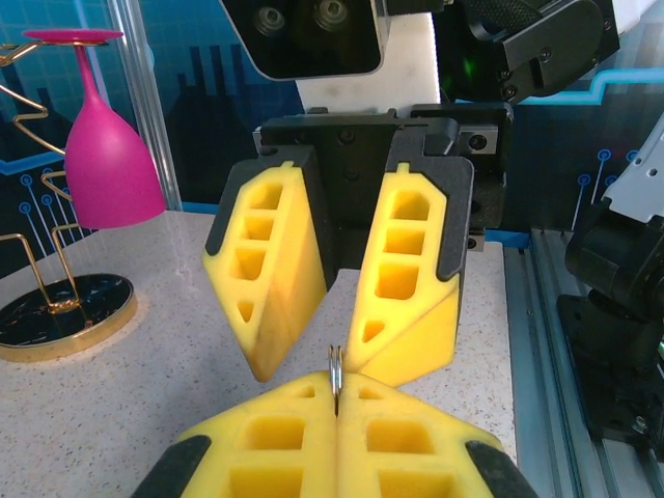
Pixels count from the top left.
What depth does the camera see the spot at (x=121, y=351) at, in meters? Format: JSON
=> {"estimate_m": 0.44}
The spot at (x=332, y=247) and the spot at (x=545, y=328): which is further from the camera? Format: JSON
=> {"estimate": "spot at (x=545, y=328)"}
distance camera the spot at (x=238, y=452)
Use meters. Format: JSON
=> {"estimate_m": 0.06}
